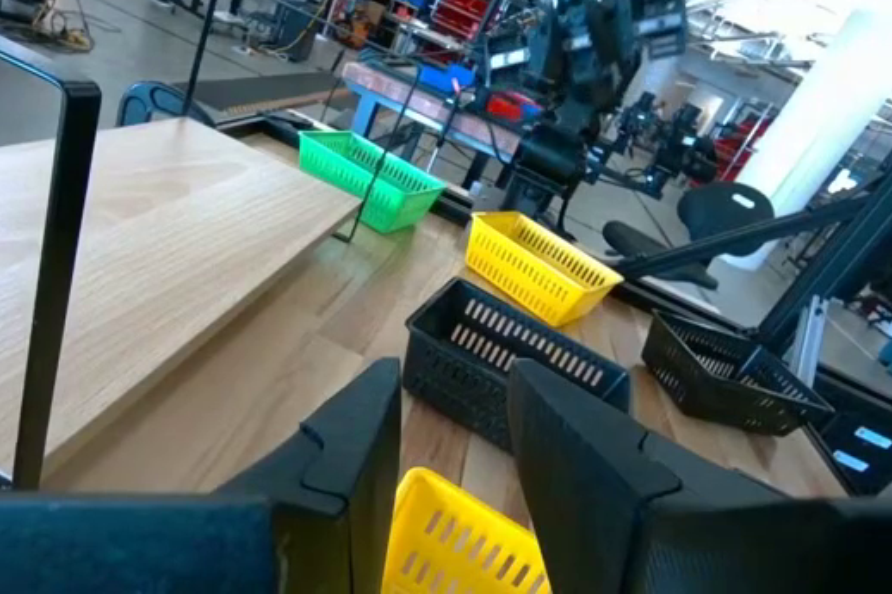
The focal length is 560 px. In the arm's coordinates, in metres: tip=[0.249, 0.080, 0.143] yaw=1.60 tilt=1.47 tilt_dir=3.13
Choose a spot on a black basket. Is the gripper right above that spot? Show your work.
Black basket: pixel (472, 334)
Spot straight below the gripper: below the image
Gap right in the image ≈ 0.102 m
Gap up in the image ≈ 0.320 m
Image right, in the arm's axes = (cos(yaw), sin(yaw)) = (cos(1.60), sin(1.60)) = (-0.029, 1.000)
Image up, in the arm's axes = (-sin(yaw), cos(yaw)) = (-1.000, -0.029)
Move = gap right * image right + gap up * image up = 0.102 * (-0.029, 1.000) + 0.320 * (-1.000, -0.029) = (-0.323, 0.093) m
Goal = tip + move = (0.249, 0.080) + (-0.323, 0.093) = (-0.074, 0.173) m
Distance to move = sqrt((-0.323)^2 + 0.093^2) = 0.336 m
Lined up (within 0.02 m)? 0.336 >= 0.02, so no
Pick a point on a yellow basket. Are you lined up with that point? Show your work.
Yellow basket: pixel (462, 550)
Spot straight below the gripper: below the image
Gap right in the image ≈ 0.061 m
Gap up in the image ≈ 0.074 m
Image right, in the arm's axes = (cos(yaw), sin(yaw)) = (cos(1.60), sin(1.60)) = (-0.029, 1.000)
Image up, in the arm's axes = (-sin(yaw), cos(yaw)) = (-1.000, -0.029)
Move = gap right * image right + gap up * image up = 0.061 * (-0.029, 1.000) + 0.074 * (-1.000, -0.029) = (-0.076, 0.059) m
Goal = tip + move = (0.249, 0.080) + (-0.076, 0.059) = (0.173, 0.139) m
Distance to move = sqrt((-0.076)^2 + 0.059^2) = 0.096 m
Lined up (within 0.02 m)? 0.096 >= 0.02, so no
